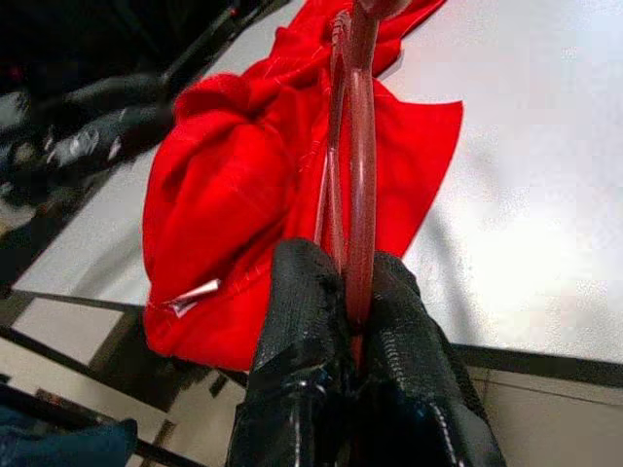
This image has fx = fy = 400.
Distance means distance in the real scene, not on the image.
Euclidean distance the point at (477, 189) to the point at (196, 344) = 0.159 meters
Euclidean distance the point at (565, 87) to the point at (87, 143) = 0.263 meters
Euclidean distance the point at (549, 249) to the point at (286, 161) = 0.147 meters
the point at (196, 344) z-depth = 0.205 meters
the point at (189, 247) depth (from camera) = 0.209 meters
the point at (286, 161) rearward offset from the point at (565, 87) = 0.051 meters
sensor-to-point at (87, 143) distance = 0.236 meters
